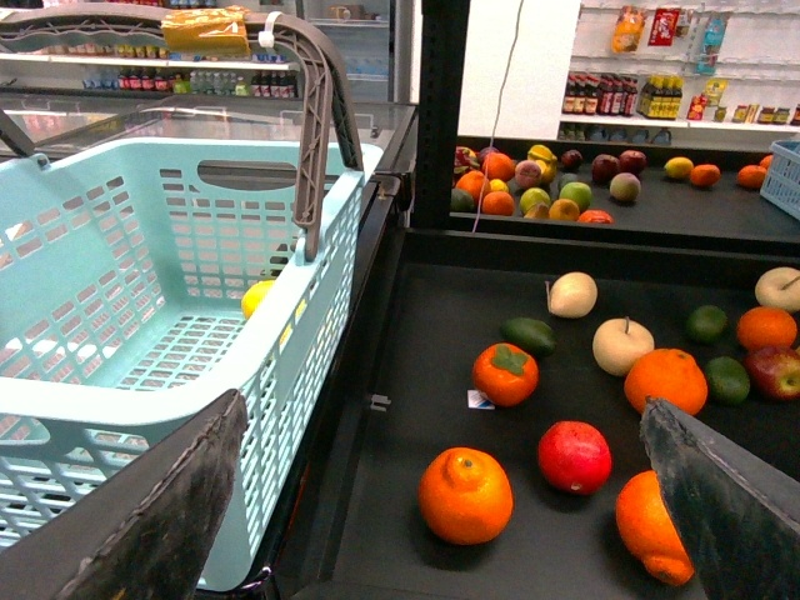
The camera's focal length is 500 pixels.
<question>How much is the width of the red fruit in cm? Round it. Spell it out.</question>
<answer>Eight centimetres</answer>
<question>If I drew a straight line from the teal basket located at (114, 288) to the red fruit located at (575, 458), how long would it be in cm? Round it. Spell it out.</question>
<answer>Forty-nine centimetres</answer>
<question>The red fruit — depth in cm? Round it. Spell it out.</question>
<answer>Fifty-three centimetres</answer>
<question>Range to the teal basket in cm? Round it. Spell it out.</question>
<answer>Forty-seven centimetres</answer>
